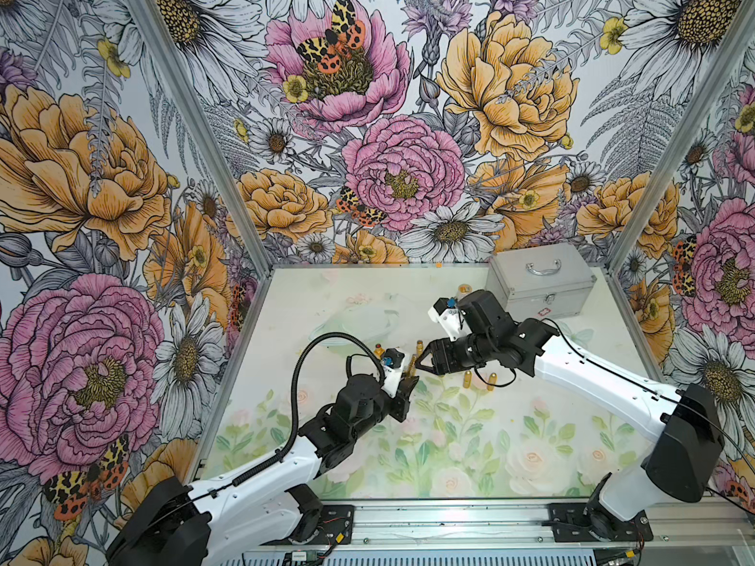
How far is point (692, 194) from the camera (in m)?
0.915
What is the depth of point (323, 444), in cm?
59.7
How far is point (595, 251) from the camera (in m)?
1.251
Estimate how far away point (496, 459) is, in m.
0.850
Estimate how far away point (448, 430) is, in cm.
88.7
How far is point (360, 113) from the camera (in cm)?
89.1
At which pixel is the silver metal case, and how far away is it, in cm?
(559, 277), 100.4 cm
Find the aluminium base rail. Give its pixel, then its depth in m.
(455, 539), 0.768 m
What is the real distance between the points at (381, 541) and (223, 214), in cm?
92.5
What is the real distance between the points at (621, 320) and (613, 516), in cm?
62.9
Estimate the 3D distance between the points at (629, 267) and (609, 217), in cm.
19.5
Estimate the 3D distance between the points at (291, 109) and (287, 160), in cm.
13.7
